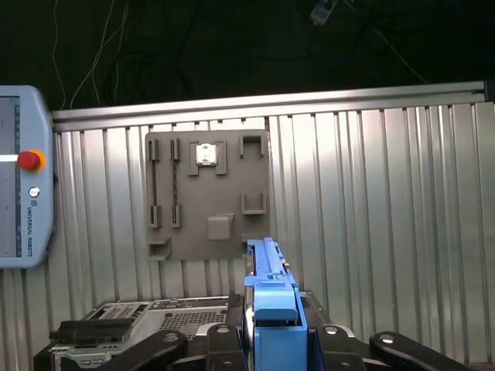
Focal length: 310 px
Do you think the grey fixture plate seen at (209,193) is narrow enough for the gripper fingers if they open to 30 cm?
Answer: yes
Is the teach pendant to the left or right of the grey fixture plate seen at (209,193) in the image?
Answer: left
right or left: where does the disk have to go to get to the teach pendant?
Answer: left
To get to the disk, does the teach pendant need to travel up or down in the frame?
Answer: down
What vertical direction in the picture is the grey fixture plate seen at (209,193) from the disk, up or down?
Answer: up
